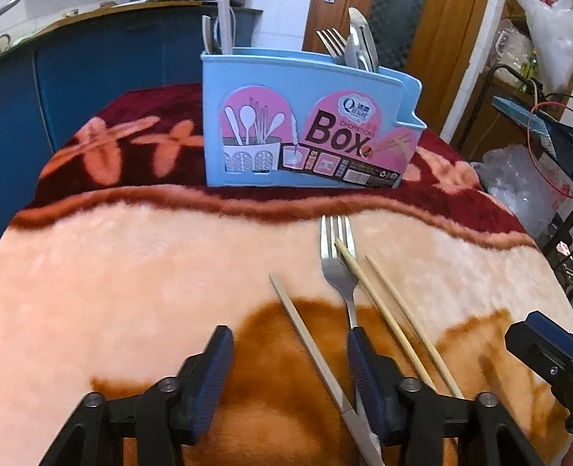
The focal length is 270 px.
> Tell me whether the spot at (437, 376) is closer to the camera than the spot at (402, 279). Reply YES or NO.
YES
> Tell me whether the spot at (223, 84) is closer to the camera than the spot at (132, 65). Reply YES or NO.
YES
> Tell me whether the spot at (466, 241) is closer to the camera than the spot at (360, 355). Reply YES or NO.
NO
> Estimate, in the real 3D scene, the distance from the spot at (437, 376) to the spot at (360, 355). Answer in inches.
~2.8 inches
